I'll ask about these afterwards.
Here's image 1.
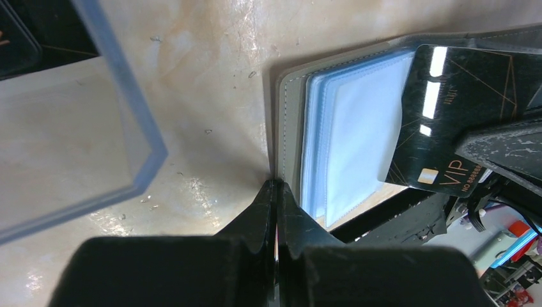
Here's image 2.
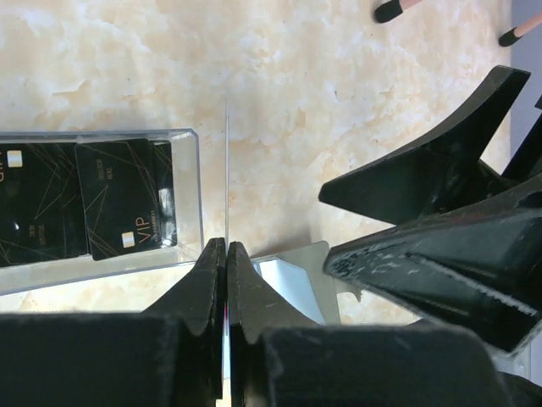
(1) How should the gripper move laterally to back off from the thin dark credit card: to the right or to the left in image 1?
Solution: left
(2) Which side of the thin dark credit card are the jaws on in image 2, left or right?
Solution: right
